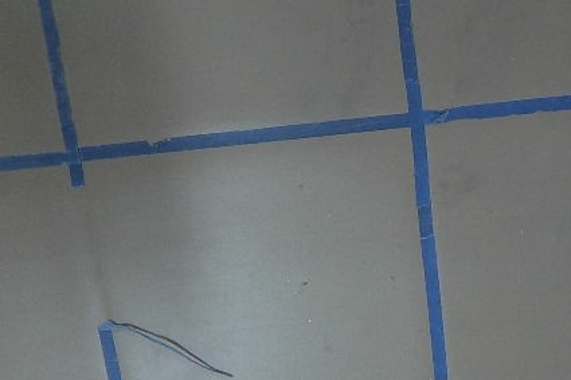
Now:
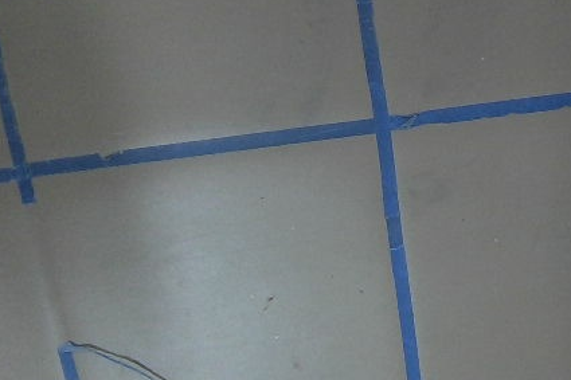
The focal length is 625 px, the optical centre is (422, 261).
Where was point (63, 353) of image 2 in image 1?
[103, 332]
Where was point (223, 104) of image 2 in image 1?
[268, 96]
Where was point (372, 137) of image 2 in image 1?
[407, 131]
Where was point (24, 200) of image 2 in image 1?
[74, 183]
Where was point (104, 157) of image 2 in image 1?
[152, 144]
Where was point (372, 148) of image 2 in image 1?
[407, 141]
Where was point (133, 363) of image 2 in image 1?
[170, 343]
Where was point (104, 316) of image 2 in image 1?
[144, 296]
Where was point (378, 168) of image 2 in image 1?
[411, 160]
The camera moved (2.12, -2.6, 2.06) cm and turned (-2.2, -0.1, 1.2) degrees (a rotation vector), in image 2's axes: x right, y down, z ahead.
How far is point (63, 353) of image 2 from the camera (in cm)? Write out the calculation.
Same point in image 1: (103, 332)
Lens distortion: small
Without the rotation = (103, 332) rotated by (2.2, 0.1, -1.2) degrees = (107, 314)
Disparity in x = 107 - 63 = 44 px
Pixels from centre = 107 - 422 = -315 px
Depth = (focal length × move right - pixels from centre × move ahead) / disparity = (625 × 2.12 - (-315) × 2.06) / 44 = (1325 - (-648.9)) / 44 = 1973.9 / 44 = 44.9 cm
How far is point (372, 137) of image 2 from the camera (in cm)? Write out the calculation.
Same point in image 1: (407, 131)
Lens distortion: small
Without the rotation = (407, 131) rotated by (2.2, 0.1, -1.2) degrees = (405, 106)
Disparity in x = 405 - 372 = 33 px
Pixels from centre = 405 - 422 = -17 px
Depth = (focal length × move right - pixels from centre × move ahead) / disparity = (625 × 2.12 - (-17) × 2.06) / 33 = (1325 - (-35.02)) / 33 = 1360.02 / 33 = 41.2 cm
